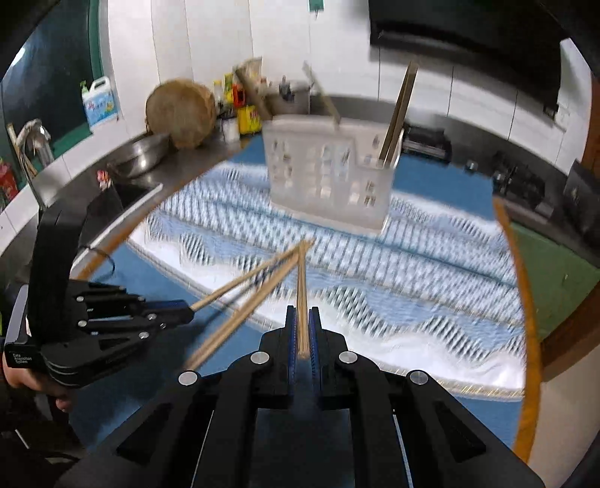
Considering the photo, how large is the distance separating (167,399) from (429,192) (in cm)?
50.0

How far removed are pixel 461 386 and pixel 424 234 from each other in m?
0.227

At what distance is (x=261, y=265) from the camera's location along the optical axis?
29.3 centimetres

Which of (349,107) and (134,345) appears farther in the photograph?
(349,107)

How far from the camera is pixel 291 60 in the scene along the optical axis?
0.839 m

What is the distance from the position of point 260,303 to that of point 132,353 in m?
0.161

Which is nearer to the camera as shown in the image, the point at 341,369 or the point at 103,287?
the point at 341,369

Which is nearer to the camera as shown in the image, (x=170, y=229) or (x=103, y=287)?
(x=103, y=287)

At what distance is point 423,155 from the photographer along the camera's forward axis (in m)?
0.638

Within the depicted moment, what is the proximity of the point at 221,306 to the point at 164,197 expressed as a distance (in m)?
0.402

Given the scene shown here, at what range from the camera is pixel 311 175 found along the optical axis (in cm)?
30.3

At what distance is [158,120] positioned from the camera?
0.709m

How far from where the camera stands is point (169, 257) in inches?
12.71

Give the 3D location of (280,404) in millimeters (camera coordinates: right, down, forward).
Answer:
(-6, 49, 64)

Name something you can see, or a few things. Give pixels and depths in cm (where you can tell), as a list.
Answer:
- metal bowl [143,154]: 60.4 cm
- round wooden chopping block [180,113]: 65.3 cm
- white detergent jug [99,101]

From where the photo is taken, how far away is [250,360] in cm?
7.6

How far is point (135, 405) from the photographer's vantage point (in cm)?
16.5

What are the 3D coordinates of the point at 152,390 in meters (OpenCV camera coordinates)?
(-0.159, 0.146, 0.181)
